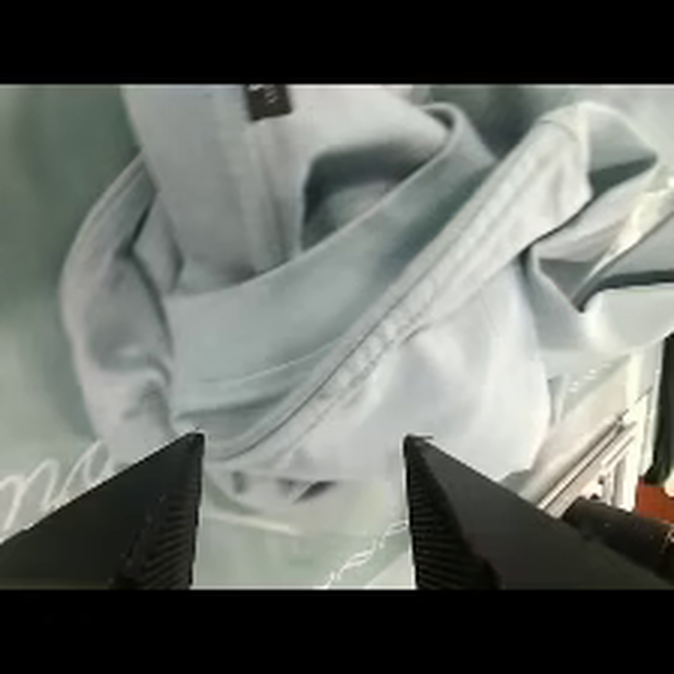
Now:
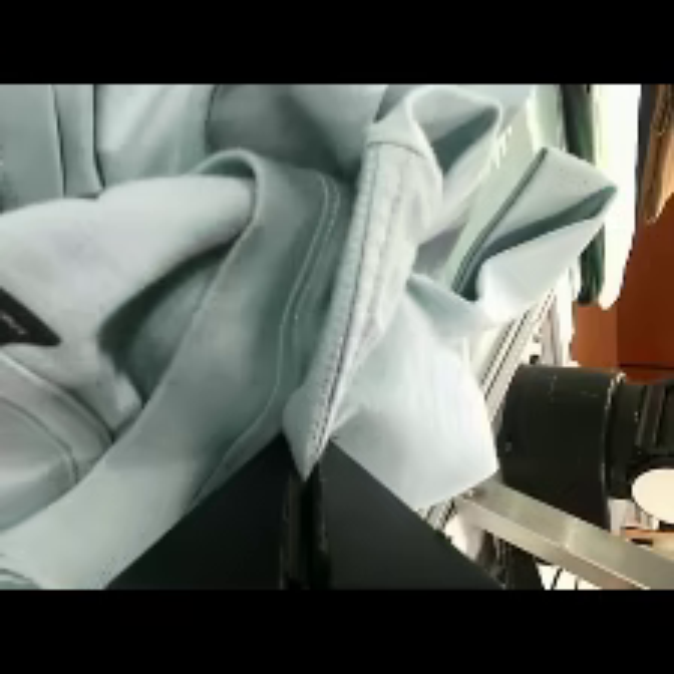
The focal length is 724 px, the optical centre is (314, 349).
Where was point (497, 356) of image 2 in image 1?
[565, 477]
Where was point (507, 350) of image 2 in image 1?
[574, 477]
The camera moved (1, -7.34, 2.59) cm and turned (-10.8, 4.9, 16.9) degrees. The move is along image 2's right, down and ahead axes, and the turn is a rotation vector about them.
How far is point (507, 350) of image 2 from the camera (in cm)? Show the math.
In image 1: (574, 477)
Lens distortion: small
Corrected for the turn = (574, 477) rotated by (10.8, -4.9, -16.9) degrees = (511, 270)
Shift in y = 270 - 350 = -80 px
Pixels from centre = 270 - 349 = -79 px
Depth = (focal length * move down - pixels from centre * move ahead) / shift = (724 * (-7.34) - (-79) * 2.59) / (-80) = (-5314.16 - (-204.61)) / (-80) = -5109.55 / (-80) = 63.9 cm
